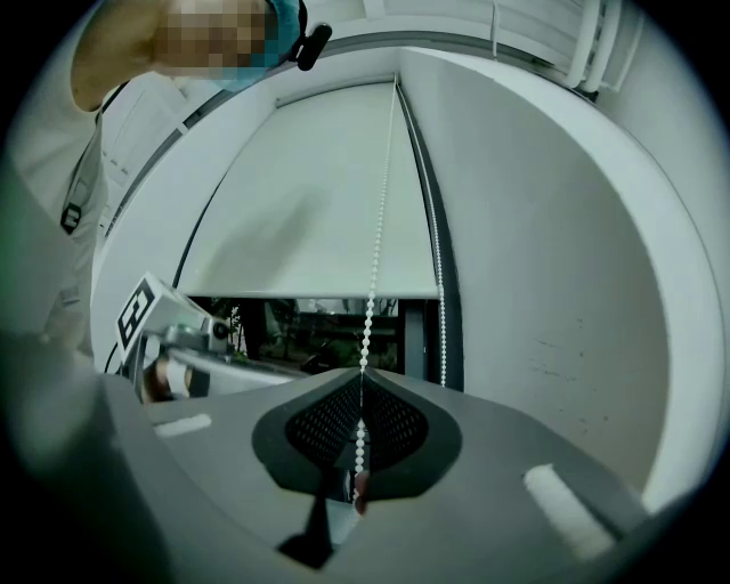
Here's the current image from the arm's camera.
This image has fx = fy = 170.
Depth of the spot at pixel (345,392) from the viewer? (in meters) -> 0.087
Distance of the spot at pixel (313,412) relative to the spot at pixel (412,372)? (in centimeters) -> 22.2
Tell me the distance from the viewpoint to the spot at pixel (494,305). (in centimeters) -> 14.5
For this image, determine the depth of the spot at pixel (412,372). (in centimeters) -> 24.9
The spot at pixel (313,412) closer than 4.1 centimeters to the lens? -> no
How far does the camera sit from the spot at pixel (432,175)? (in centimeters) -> 32.5
